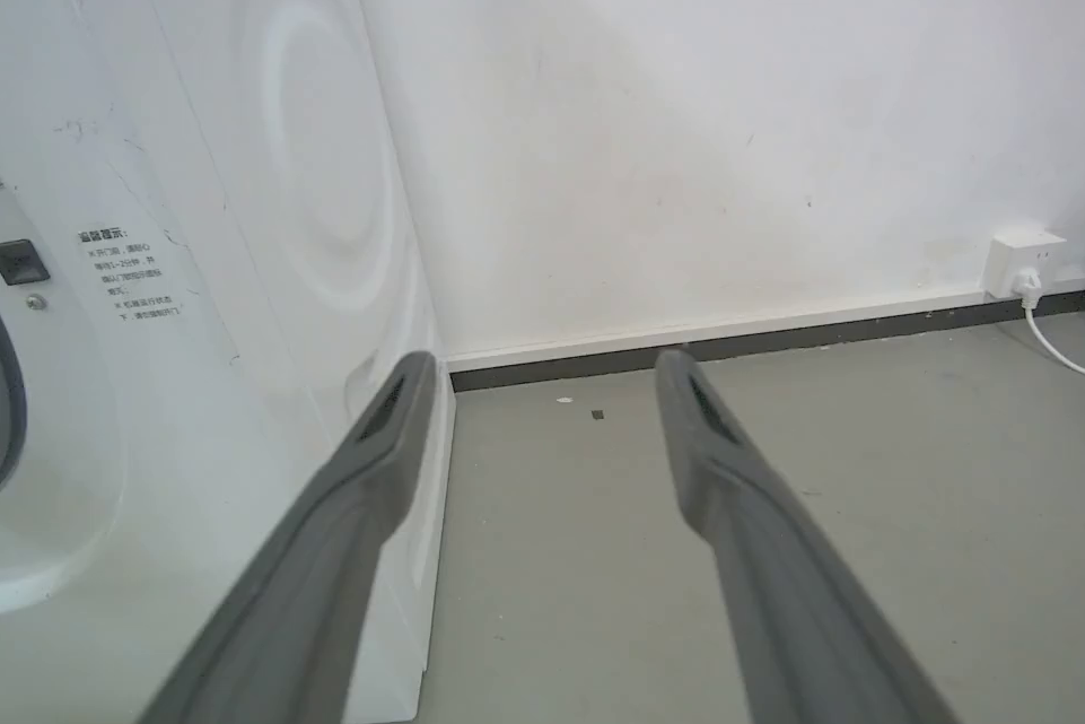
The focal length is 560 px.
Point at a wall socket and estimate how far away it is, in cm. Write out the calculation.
Position in the image: (1022, 247)
Endpoints: (988, 256), (1054, 273)
Span in the image = sqrt((1054 - 988)^2 + (273 - 256)^2) = 68 px
Physical span: about 9.7 cm
Distance from the camera = focal length * physical span / span in the image = 560 * 9.7 / 68 = 79.9 cm
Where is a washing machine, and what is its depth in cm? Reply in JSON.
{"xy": [124, 310], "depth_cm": 26.2}
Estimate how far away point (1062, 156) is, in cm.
77.0
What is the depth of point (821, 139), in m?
0.742
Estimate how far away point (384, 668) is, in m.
0.446
